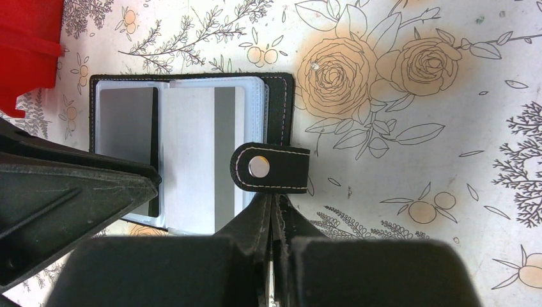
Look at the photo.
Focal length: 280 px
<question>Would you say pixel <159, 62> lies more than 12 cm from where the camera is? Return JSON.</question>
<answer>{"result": true}</answer>
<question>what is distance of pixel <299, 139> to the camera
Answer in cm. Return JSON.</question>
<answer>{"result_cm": 14.9}</answer>
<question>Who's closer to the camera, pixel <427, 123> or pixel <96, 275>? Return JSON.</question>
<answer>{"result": "pixel <96, 275>"}</answer>
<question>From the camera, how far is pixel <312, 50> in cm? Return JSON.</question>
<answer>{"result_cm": 14.4}</answer>
